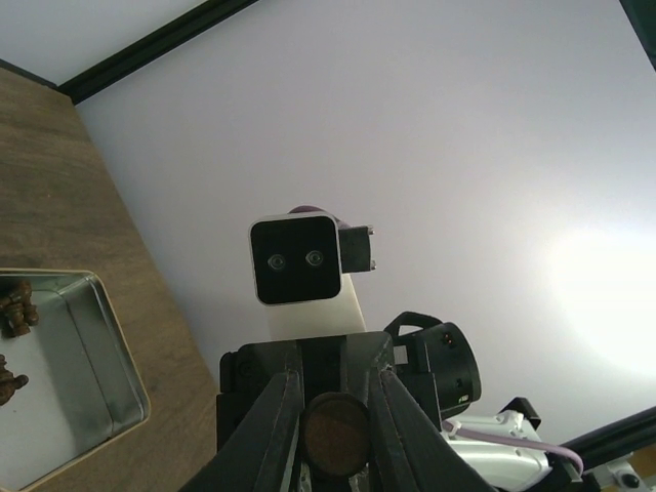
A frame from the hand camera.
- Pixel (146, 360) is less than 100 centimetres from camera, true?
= Yes.
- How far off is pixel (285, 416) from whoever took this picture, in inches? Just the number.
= 2.8
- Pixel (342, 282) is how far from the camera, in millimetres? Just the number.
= 201
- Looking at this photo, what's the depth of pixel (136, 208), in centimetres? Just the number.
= 76.1
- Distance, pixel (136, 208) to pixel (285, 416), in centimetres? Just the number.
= 78.9
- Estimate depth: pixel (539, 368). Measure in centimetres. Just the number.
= 75.2
